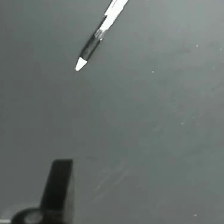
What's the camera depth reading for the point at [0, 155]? approx. 67.6 centimeters
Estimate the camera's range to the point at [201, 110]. approx. 59.9 centimeters
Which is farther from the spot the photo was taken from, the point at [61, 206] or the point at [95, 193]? the point at [95, 193]
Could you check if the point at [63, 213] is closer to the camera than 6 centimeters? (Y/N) N
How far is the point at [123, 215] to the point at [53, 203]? approx. 60.4 centimeters
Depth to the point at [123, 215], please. approx. 71.1 centimeters
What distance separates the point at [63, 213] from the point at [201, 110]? approx. 49.2 centimeters
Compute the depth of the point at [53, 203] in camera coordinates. approx. 12.6 centimeters
